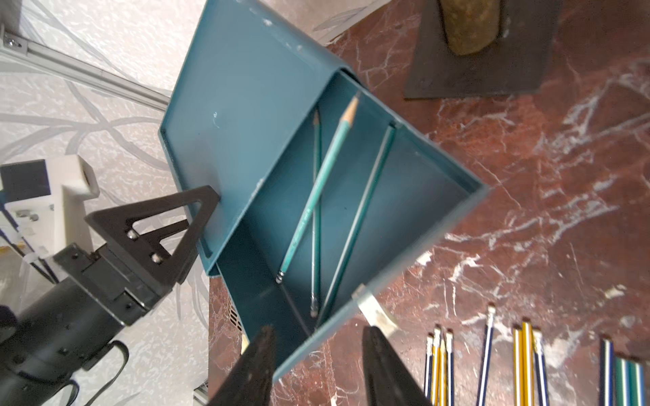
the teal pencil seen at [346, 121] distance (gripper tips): 0.114 meters
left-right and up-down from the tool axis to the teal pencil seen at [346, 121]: right by 0.017 meters; up by 0.066 meters
